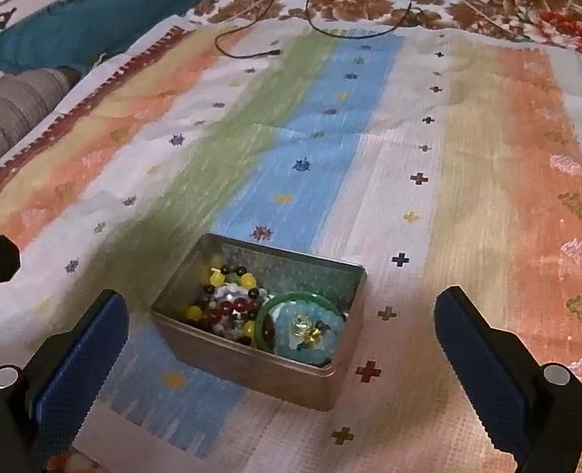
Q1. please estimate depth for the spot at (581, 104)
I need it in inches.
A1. 19.3 inches.

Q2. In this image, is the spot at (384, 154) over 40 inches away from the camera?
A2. No.

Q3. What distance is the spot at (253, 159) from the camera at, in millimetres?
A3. 490 millimetres.

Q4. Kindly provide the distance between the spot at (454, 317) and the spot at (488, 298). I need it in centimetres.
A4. 25.2 centimetres.

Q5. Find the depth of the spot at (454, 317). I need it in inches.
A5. 4.1 inches.

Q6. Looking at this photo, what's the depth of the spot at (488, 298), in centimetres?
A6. 31.6 centimetres.

